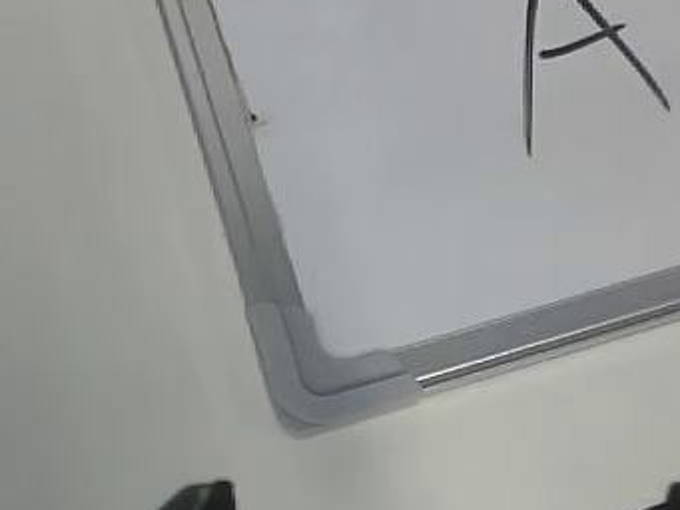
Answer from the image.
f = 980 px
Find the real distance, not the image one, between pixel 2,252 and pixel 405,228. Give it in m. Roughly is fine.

0.14

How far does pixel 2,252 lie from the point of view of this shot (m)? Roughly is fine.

0.35

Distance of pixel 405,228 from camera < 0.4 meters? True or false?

true

